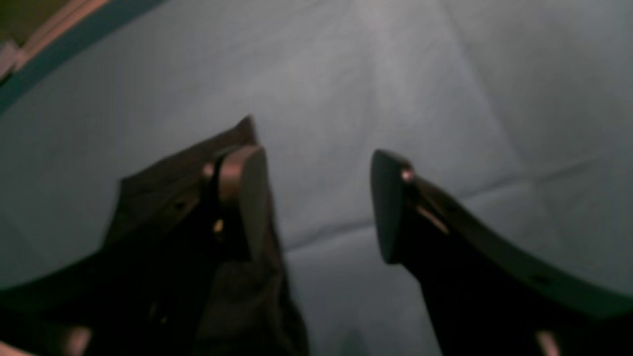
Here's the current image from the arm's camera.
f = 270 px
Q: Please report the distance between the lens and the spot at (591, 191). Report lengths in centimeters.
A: Maybe 17.5 centimeters.
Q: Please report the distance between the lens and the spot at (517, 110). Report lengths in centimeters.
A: Maybe 20.2 centimeters.
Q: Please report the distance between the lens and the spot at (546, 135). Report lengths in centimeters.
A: Maybe 19.2 centimeters.
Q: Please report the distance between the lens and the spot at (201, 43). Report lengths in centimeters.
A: Maybe 33.5 centimeters.
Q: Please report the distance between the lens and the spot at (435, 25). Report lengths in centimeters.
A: Maybe 24.4 centimeters.
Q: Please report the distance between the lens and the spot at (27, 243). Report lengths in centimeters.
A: Maybe 32.2 centimeters.
